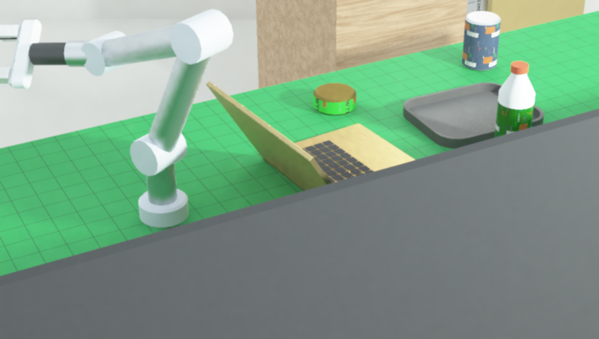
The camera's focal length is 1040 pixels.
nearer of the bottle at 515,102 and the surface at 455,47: The bottle at 515,102.
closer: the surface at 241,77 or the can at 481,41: The can at 481,41.
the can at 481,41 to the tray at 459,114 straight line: 23 cm.
